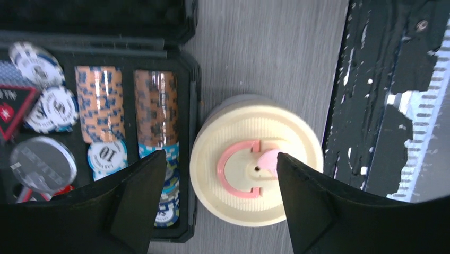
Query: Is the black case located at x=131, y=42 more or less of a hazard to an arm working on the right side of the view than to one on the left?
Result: less
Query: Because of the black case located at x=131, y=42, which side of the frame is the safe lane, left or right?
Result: right
